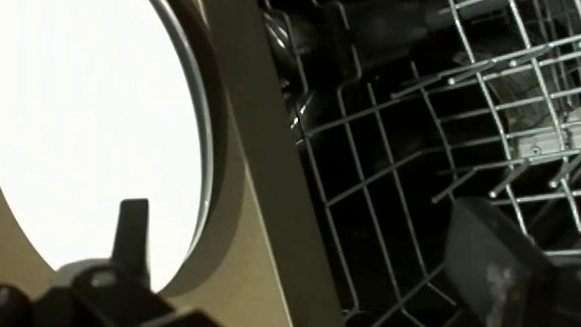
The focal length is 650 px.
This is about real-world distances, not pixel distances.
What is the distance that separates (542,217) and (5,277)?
44.7 centimetres

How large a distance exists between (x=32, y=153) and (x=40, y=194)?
0.087ft

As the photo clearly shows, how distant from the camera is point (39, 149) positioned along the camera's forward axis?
382 millimetres

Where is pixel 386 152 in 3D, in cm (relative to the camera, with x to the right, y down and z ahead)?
(8.1, -1.0, 58.3)

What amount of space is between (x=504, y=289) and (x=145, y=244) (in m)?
0.076

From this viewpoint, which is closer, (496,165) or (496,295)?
(496,295)

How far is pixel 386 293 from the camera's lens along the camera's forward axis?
1.793 feet

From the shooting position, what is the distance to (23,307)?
105 mm

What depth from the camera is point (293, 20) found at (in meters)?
0.486

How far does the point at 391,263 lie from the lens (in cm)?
56.2

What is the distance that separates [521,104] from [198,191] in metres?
0.350

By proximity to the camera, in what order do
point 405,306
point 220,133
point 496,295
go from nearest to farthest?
point 496,295 < point 220,133 < point 405,306

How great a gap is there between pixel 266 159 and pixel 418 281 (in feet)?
1.016

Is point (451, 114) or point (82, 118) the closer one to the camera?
point (82, 118)

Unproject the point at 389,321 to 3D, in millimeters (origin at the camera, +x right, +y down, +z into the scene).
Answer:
(76, 126, 533)

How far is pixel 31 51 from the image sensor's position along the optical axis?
35.9 cm

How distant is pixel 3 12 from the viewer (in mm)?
365

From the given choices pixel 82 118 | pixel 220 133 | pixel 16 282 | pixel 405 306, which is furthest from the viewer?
pixel 405 306

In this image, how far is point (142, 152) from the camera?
0.311 m

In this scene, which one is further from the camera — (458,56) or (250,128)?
(458,56)

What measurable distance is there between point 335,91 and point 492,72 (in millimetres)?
126

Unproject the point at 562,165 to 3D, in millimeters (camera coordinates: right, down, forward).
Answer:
(210, 2, 549)

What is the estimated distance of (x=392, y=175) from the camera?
586 millimetres
